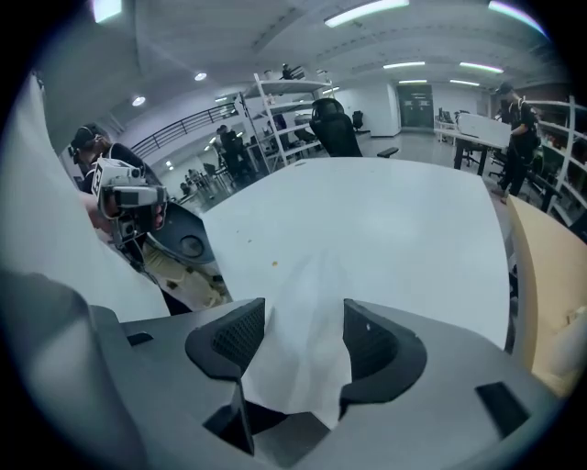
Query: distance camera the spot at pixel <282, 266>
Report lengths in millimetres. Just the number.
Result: 199
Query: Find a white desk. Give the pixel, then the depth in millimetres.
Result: <394, 212>, 215 millimeters
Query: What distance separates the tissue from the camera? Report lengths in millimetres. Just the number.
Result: 152
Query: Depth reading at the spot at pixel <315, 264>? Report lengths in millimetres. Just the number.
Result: 186
